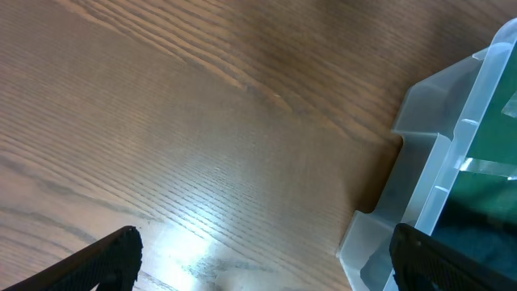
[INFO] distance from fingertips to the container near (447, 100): 9.6 inches
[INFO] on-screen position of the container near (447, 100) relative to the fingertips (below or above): above
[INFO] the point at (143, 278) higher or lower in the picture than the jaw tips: lower
